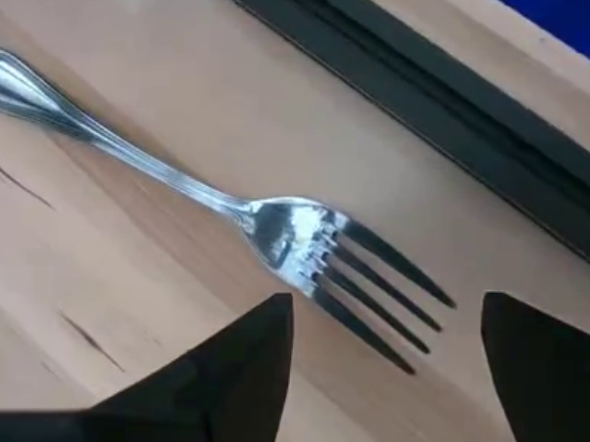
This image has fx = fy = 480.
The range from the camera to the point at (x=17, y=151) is 187 millimeters.
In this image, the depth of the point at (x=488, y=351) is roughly 98 millimeters.
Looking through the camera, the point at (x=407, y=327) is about 143 millimeters away.
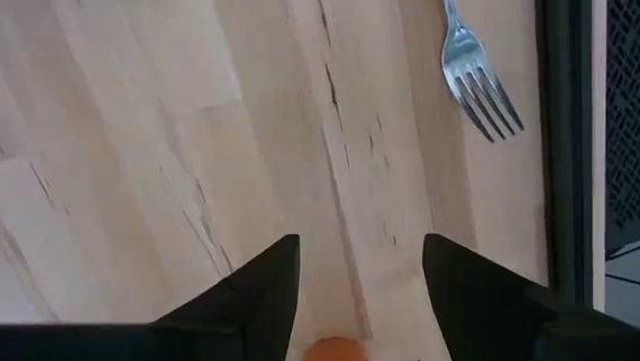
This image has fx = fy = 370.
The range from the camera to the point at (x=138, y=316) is 267 millimeters.
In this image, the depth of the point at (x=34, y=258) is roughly 251 millimeters.
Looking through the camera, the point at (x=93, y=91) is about 221 millimeters away.
